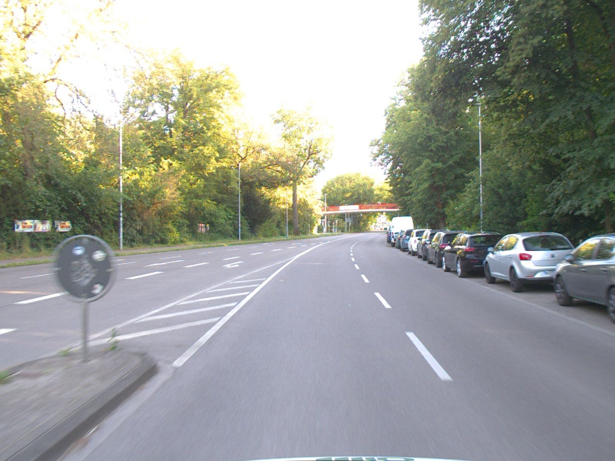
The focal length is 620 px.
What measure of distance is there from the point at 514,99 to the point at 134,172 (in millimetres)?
28616

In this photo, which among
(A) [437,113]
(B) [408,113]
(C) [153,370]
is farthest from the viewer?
(B) [408,113]

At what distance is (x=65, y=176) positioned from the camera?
35.8m

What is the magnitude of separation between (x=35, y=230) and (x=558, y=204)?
25.8 meters

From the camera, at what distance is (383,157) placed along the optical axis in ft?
238

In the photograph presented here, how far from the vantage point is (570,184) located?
2105 cm

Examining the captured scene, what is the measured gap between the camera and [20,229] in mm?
31954

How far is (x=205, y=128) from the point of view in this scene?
188 ft

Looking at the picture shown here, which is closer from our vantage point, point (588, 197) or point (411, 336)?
point (411, 336)

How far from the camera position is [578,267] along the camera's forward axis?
39.3 ft

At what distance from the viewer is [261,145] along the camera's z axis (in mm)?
69756

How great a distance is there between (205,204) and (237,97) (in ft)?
36.9

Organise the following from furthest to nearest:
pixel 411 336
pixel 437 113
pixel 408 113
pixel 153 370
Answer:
pixel 408 113, pixel 437 113, pixel 411 336, pixel 153 370

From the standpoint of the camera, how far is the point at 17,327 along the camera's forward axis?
33.2ft

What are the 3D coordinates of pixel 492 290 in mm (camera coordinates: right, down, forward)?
(4850, 1503, 16122)

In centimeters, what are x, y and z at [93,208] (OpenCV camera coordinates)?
(-1294, -129, 3821)

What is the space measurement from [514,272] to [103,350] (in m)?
11.1

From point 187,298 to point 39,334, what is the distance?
16.4 feet

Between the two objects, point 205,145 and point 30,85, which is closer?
point 30,85

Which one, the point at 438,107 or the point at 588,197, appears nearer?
the point at 588,197

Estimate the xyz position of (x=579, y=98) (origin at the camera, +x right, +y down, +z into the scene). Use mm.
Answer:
(9452, -4387, 21234)

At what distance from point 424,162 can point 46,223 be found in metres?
33.7

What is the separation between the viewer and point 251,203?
7940 cm
